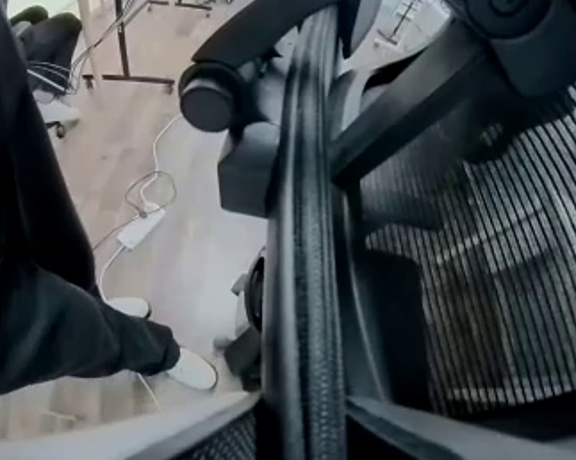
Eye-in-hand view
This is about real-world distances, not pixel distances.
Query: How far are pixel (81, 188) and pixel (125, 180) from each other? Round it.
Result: 0.2 m.
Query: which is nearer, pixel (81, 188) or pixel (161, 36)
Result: Pixel (81, 188).
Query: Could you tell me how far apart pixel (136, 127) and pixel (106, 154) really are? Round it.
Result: 0.2 m.
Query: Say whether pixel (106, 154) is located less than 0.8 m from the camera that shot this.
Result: No.
